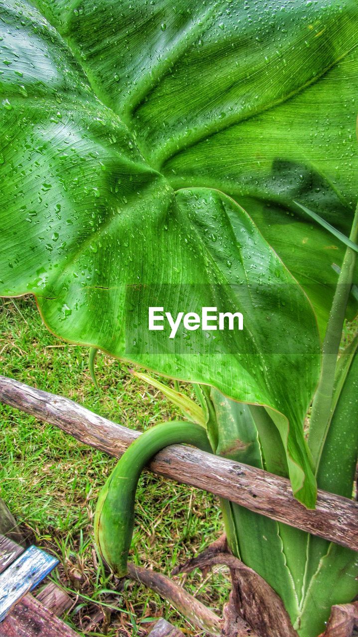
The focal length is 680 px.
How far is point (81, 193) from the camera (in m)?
0.798
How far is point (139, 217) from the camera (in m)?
0.832
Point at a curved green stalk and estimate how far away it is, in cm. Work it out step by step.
Pixel: (126, 489)
Edges: (99, 550), (173, 422)
Span in the image = √((173 − 99)² + (550 − 422)²) = 148 px
True span ≈ 23.0 cm
Depth = focal length × true span / span in the image = 680 × 23.0 / 148 = 105.7 cm
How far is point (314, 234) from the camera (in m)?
1.014
